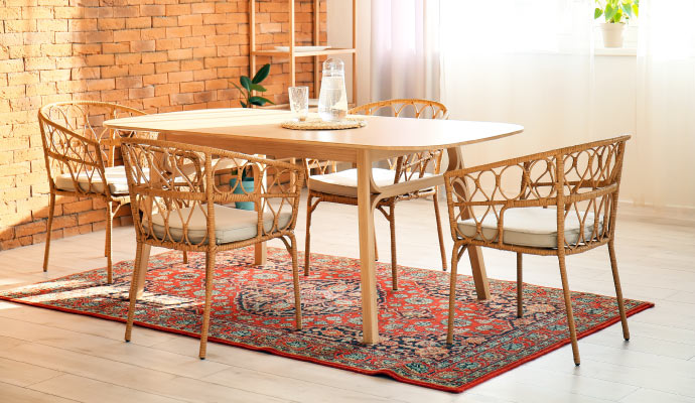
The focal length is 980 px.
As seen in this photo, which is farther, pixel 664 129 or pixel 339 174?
pixel 664 129

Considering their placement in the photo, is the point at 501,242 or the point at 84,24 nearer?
the point at 501,242

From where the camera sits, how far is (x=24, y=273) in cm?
426

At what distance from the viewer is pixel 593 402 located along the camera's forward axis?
2725mm

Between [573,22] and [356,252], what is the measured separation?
196cm

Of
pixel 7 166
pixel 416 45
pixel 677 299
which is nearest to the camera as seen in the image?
pixel 677 299

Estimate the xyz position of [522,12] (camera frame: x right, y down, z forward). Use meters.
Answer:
(1.01, -1.09, 5.68)

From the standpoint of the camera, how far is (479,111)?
5.94 meters

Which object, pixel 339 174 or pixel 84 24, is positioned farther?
pixel 84 24

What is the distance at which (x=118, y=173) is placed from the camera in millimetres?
4289

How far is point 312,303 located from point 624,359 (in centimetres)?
121

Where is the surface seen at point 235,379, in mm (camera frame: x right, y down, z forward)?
(-338, 535, 2951)

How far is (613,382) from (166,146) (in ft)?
5.03

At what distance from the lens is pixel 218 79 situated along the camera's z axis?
18.8 ft

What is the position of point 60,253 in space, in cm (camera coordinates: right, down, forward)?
(-136, 25, 465)

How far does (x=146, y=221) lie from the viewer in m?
3.26

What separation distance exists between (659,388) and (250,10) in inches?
150

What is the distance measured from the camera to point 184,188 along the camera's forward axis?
179 inches

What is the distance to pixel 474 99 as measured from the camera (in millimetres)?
5953

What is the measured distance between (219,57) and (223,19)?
0.74ft

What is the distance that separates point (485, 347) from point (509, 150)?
2.83m

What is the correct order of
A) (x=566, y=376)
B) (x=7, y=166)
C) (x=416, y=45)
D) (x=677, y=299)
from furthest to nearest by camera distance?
(x=416, y=45), (x=7, y=166), (x=677, y=299), (x=566, y=376)

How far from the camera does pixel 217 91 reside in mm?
5734
